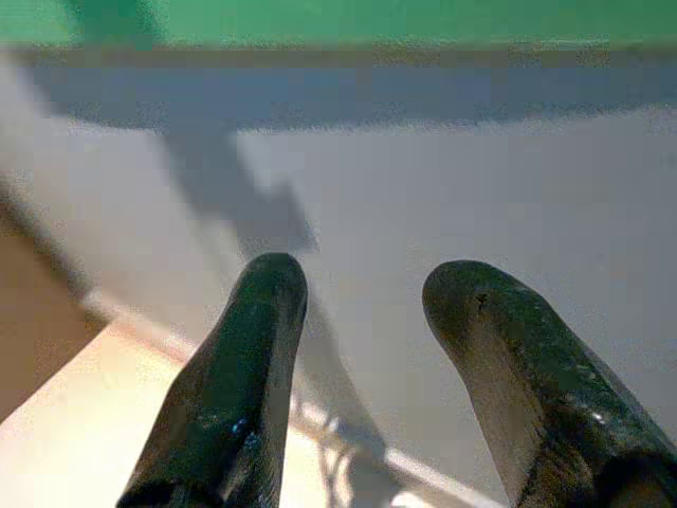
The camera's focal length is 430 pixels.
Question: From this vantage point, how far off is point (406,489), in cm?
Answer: 54.6

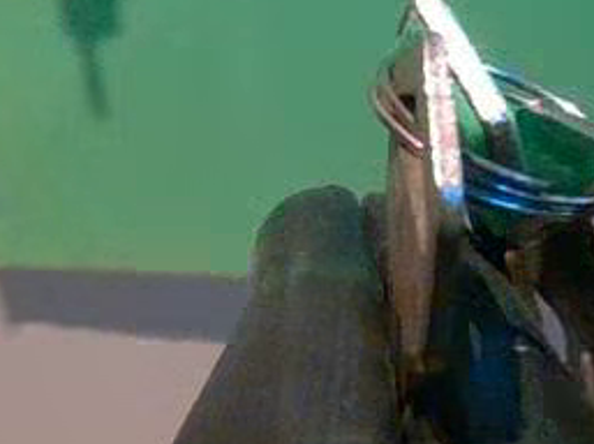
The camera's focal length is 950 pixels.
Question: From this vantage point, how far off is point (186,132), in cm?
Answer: 42.9

